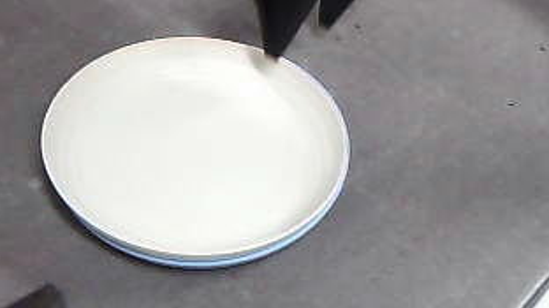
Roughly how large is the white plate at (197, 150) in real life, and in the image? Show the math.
Physical span ≈ 20.8 cm
Opposite edges: (43, 152), (349, 152)
Span in pixels = 349 − 43 = 306 px
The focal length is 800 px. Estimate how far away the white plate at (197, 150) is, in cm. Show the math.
Depth = focal length × physical span / span in pixels = 800 × 20.8 / 306 = 54.4 cm
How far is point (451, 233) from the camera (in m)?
0.563
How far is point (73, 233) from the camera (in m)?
0.521
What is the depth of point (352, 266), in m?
0.534
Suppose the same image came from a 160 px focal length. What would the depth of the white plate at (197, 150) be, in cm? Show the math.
Depth = focal length × physical span / span in pixels = 160 × 20.8 / 306 = 10.9 cm
